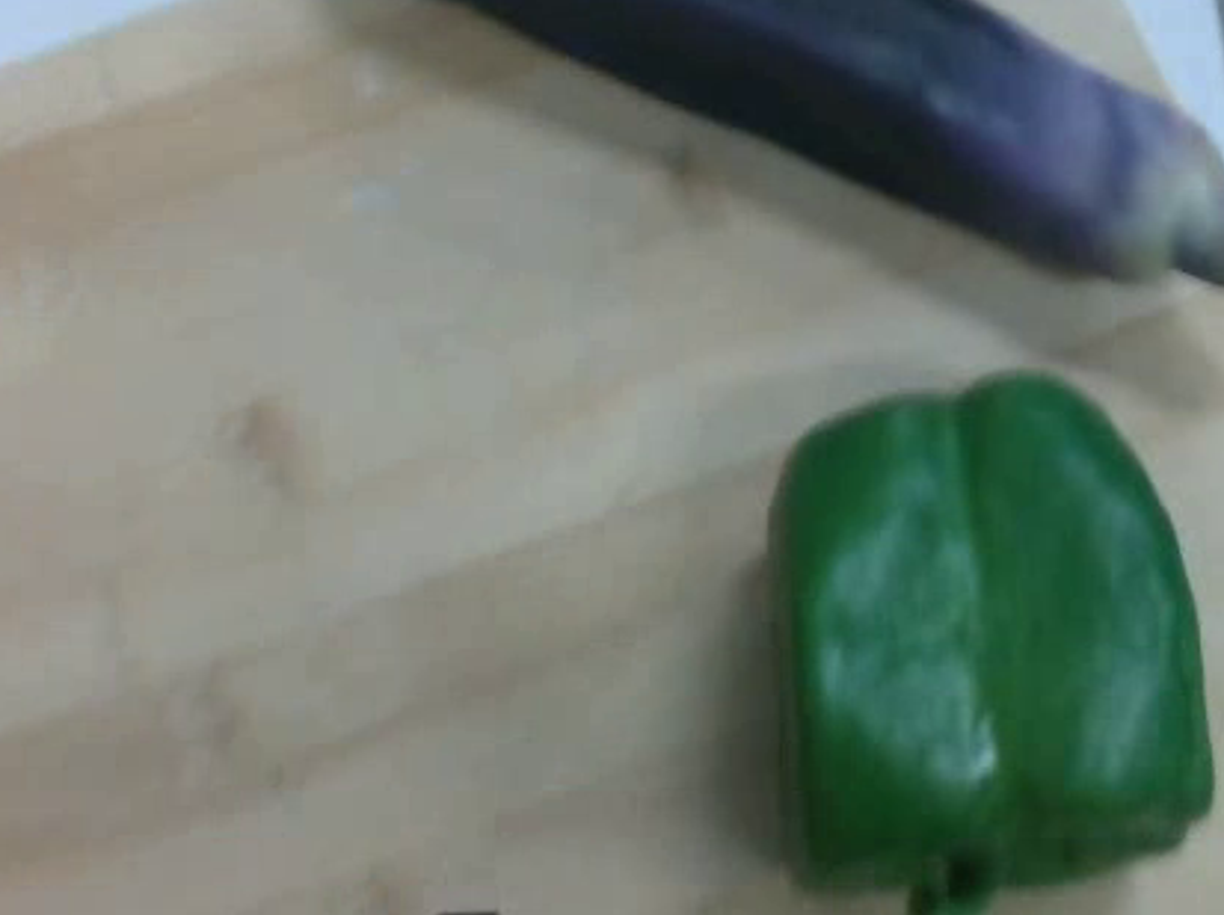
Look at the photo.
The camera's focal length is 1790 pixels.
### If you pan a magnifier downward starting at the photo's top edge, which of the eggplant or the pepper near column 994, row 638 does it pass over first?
the eggplant

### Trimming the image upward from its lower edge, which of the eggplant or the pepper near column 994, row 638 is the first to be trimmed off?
the pepper

